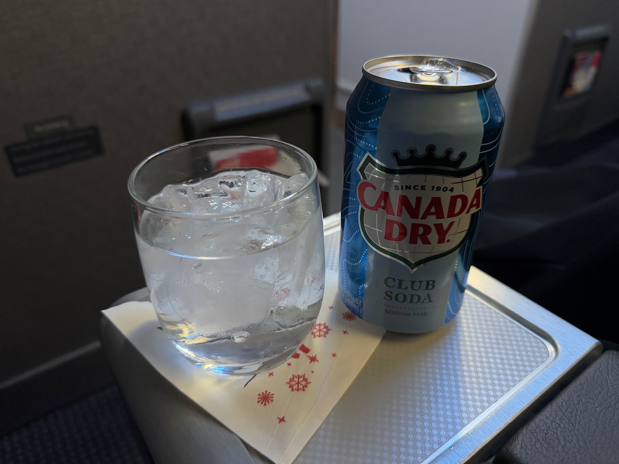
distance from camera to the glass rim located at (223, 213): 9 in
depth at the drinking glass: 9 in
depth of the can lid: 10 in
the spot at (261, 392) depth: 10 in
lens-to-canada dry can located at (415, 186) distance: 10 in
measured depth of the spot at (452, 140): 9 in
